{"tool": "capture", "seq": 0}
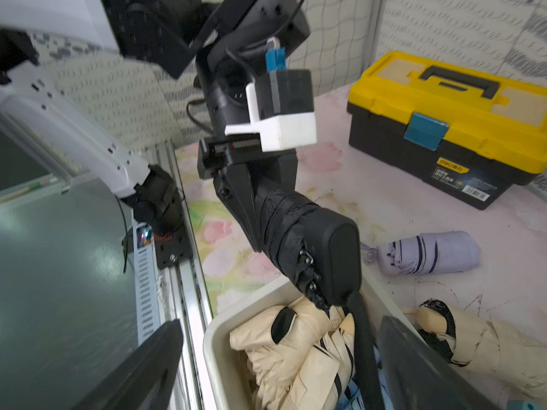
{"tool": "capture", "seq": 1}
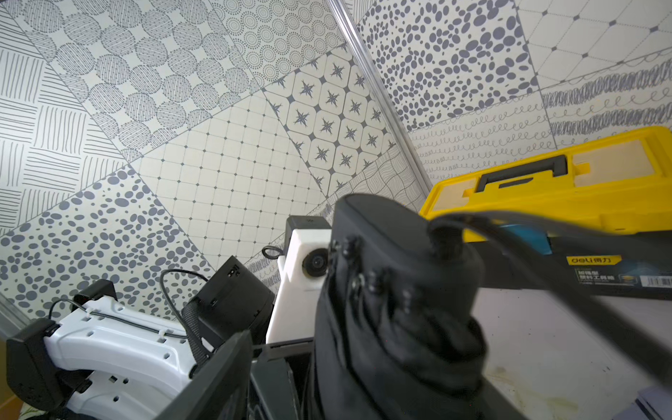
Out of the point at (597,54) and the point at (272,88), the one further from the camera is the point at (272,88).
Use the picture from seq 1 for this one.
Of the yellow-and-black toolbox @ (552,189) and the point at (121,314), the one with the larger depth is the yellow-and-black toolbox @ (552,189).
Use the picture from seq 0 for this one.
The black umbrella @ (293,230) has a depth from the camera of 15 cm.
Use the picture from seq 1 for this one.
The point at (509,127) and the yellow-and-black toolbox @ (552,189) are 25 cm apart.
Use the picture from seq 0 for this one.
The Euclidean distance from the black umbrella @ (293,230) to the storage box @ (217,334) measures 19 cm.
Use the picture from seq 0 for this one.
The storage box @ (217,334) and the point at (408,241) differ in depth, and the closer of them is the storage box @ (217,334).
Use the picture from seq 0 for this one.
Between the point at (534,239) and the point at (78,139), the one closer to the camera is the point at (78,139).
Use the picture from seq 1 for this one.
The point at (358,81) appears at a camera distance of 77 cm.
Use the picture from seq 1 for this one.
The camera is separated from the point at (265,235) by 68 cm.
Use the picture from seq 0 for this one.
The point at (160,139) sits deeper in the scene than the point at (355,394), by 44 cm.
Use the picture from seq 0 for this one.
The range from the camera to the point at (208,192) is 59 cm.
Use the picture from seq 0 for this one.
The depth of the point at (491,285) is 40 cm.
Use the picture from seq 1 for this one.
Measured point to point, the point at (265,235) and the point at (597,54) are 74 cm apart.
